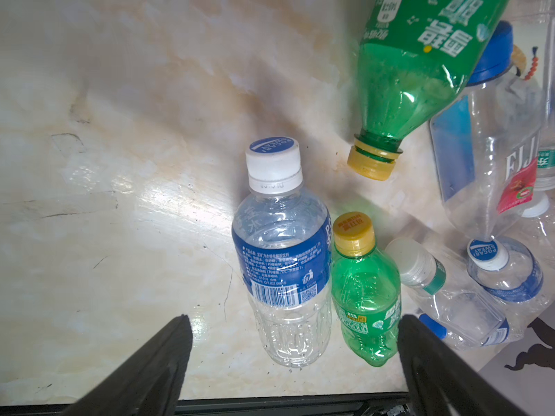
Prompt: Should a hand pushing the yellow cap seen at (352, 226) toward the gripper rest on its right side, camera's view?
Response: yes

Prompt: From the camera's view, which side of the yellow cap seen at (352, 226), right or left, is nearer to the gripper?
Response: left

Prompt: If y increases upward from the bottom of the image, is the y of the yellow cap seen at (352, 226) minus the y of the white cap seen at (273, 153) negative or positive?
Response: negative

